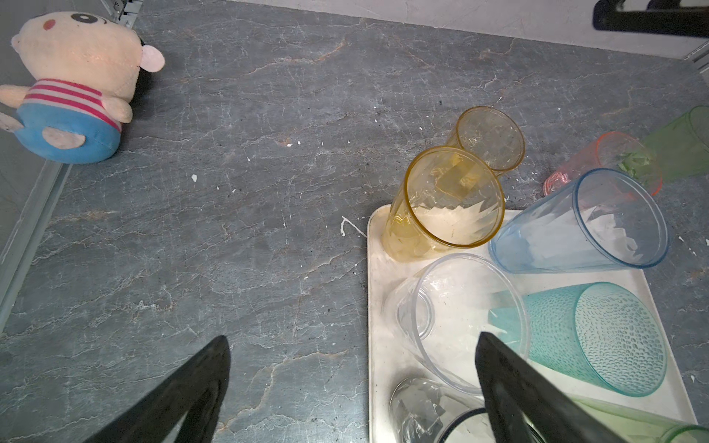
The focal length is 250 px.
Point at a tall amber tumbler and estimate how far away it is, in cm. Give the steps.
Position in the image: (500, 136)
Edges: (458, 119), (523, 157)
Span in pixels = √((523 - 458)² + (157 - 119)²) = 75 px
Physical span ≈ 8.4 cm
Distance = focal length × physical span / span in pixels = 250 × 8.4 / 75 = 28.0 cm
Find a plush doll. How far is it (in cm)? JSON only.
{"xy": [85, 57], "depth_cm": 27.8}
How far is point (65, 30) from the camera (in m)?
0.27
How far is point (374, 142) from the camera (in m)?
0.38
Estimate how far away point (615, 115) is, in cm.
45.4
